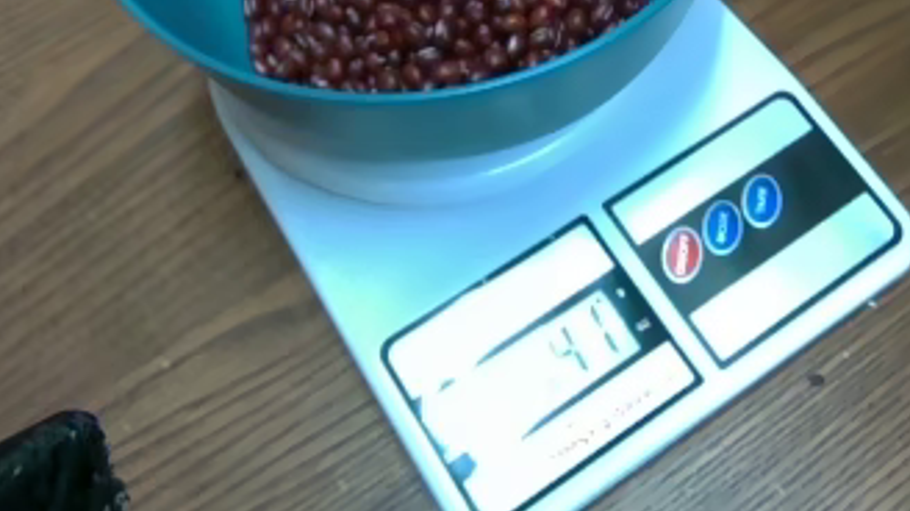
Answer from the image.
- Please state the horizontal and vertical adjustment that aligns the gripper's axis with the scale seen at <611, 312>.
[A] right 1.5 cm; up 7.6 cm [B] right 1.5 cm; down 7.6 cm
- B
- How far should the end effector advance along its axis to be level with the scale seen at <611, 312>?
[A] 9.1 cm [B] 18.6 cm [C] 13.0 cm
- C
